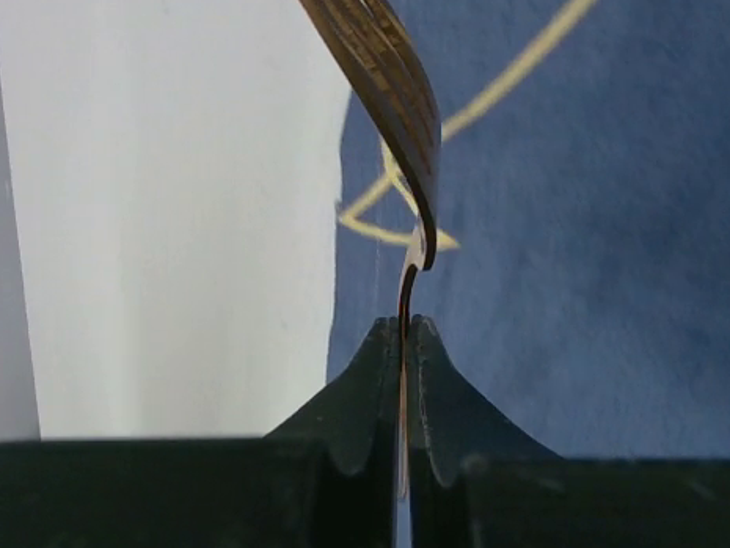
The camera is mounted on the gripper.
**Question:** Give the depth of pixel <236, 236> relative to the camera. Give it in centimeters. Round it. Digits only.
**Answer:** 28

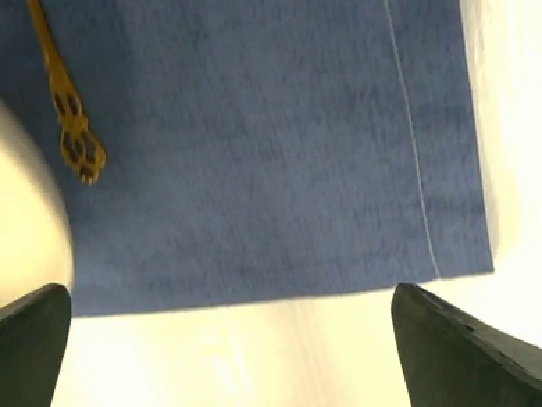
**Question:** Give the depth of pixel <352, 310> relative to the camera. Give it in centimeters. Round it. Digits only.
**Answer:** 24

